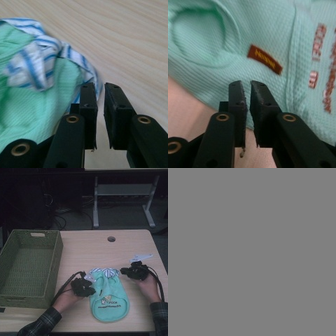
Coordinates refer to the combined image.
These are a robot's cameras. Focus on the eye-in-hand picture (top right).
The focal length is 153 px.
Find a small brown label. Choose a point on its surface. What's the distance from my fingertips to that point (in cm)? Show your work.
Where the fingertips would meet: pixel (246, 94), depth ≈ 11.4 cm
Small brown label: pixel (264, 59), depth ≈ 11.5 cm
Ahead = object depth - fingertip depth = 11.5 - 11.4 = 0.1 cm
Right of the fingertips ≈ 1.4 cm
Down from the fingertips ≈ -2.6 cm
Total distance = sqrt(ahead^2 + right^2 + down^2) = sqrt(0.1^2 + 1.4^2 + (-2.6)^2) = 3.0 cm
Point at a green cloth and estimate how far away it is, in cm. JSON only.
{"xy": [232, 52], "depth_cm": 11.9}
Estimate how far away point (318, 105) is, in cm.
10.6
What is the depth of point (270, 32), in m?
0.114
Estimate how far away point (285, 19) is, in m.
0.117
